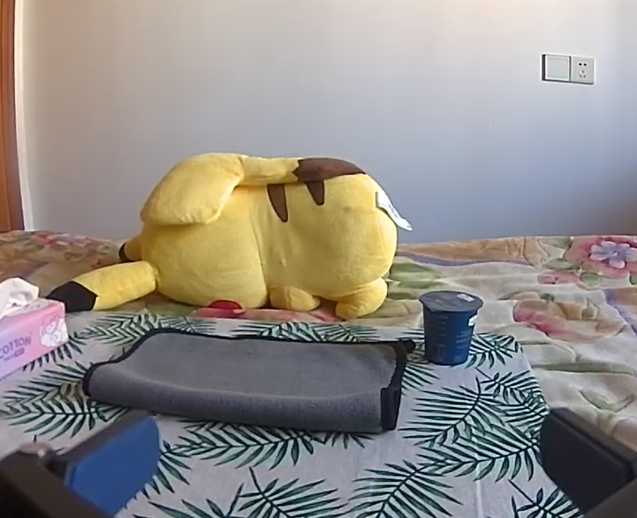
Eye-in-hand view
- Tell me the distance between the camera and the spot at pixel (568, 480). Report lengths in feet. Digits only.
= 0.3
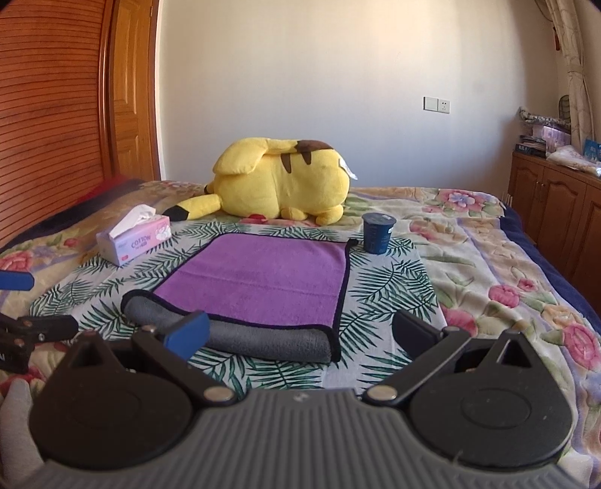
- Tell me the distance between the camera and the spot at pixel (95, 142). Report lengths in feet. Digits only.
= 2.5
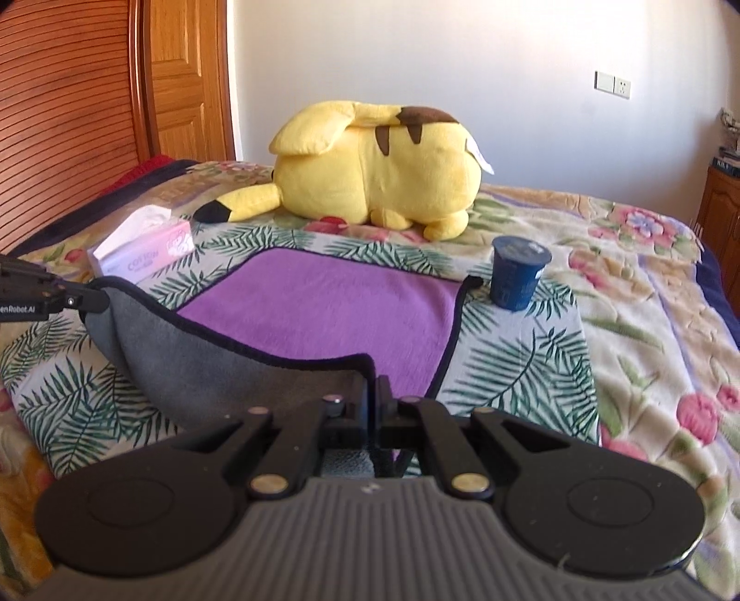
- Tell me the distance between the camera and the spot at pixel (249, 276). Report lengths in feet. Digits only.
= 1.3
